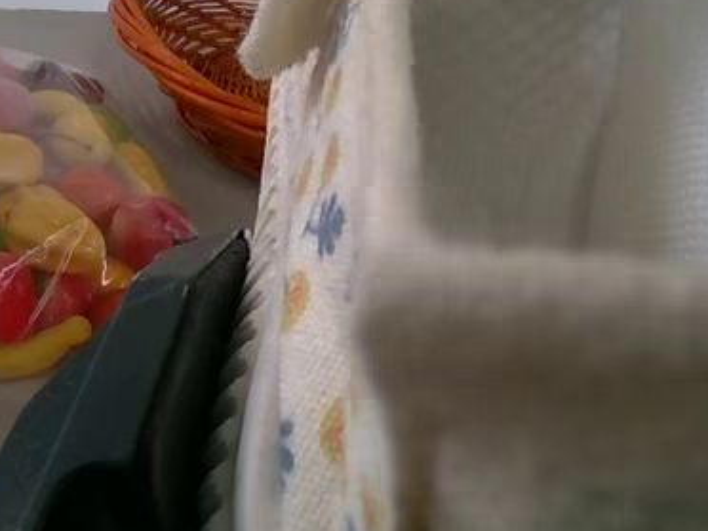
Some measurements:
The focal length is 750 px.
### Let me know the depth of the surface at column 40, row 250. Tell me briefly.
Close to 0.292 metres.

### Q: distance between the surface at column 23, row 124 and the surface at column 4, row 307? Tell me briefly.
That's roughly 0.104 metres.

### Looking at this photo, is the surface at column 4, row 307 or the surface at column 23, row 124 farther from where the picture was taken? Tell me briefly.
The surface at column 23, row 124 is the more distant one.

### Which of the surface at column 153, row 103 and the surface at column 126, row 157 is the camera farther from? Tell me briefly.
The surface at column 153, row 103 lies farther out.

### Distance of the surface at column 33, row 452 from the lens? Tell me briefly.
0.064 metres or so.

